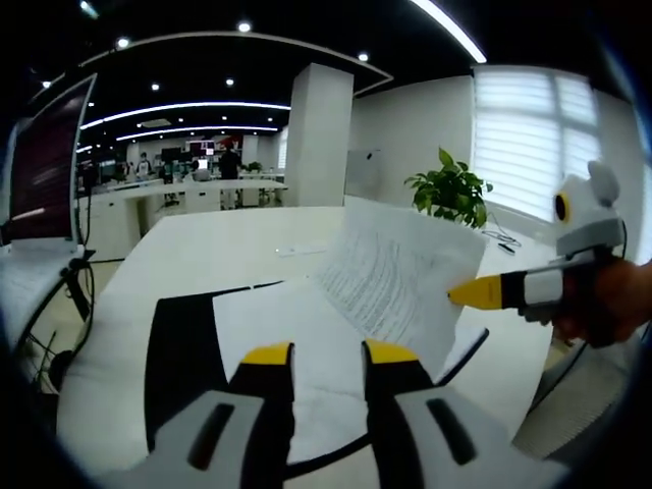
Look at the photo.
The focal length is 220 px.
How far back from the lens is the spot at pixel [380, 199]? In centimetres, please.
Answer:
Looks like 338.1 cm.
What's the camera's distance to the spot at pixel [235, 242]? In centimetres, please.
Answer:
Roughly 57.7 cm from the viewpoint.
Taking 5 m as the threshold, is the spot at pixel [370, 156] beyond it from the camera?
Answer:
no
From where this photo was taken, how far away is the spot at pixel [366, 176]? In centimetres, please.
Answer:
340.4 cm, roughly.
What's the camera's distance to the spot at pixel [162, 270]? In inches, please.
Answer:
The camera is 14.8 in from the spot at pixel [162, 270].
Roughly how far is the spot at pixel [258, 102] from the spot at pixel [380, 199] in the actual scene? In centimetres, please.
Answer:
Close to 363.2 cm.
